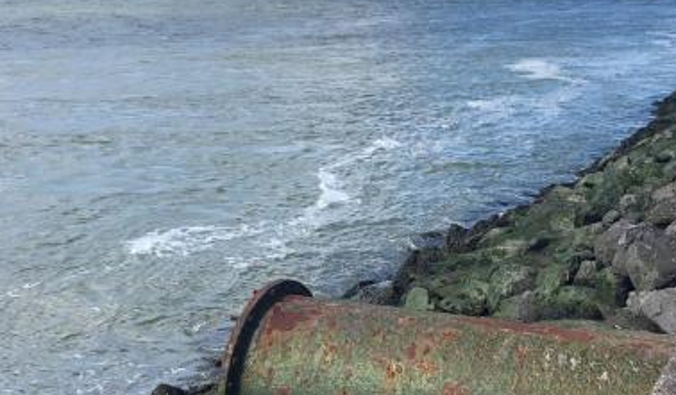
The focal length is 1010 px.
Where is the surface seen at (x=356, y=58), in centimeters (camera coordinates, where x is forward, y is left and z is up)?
(3401, -64, 475)

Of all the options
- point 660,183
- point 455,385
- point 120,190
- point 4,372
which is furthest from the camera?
point 120,190

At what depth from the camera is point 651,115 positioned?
69.7ft

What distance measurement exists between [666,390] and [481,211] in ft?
29.6

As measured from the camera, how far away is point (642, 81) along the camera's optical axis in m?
27.9

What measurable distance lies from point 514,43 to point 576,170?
27.8 m

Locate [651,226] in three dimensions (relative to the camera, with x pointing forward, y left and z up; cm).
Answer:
(692, -216, -20)

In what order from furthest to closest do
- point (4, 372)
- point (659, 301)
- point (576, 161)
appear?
1. point (576, 161)
2. point (4, 372)
3. point (659, 301)

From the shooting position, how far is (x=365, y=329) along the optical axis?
13.9 ft

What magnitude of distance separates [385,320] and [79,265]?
6321 millimetres

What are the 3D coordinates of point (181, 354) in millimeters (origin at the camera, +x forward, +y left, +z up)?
(7771, 1184, -1185)

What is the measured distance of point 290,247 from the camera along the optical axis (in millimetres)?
10506

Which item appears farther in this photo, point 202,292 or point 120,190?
point 120,190

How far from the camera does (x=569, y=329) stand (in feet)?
13.2

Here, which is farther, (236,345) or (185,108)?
(185,108)

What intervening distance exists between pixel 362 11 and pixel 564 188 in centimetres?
6462

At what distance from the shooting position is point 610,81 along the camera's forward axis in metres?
27.6

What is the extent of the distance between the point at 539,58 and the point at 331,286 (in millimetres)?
26624

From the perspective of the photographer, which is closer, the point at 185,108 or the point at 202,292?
the point at 202,292

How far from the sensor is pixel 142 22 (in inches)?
2280

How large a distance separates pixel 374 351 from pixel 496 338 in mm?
501

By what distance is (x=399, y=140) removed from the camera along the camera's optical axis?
17.1 metres

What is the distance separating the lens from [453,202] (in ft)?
41.8
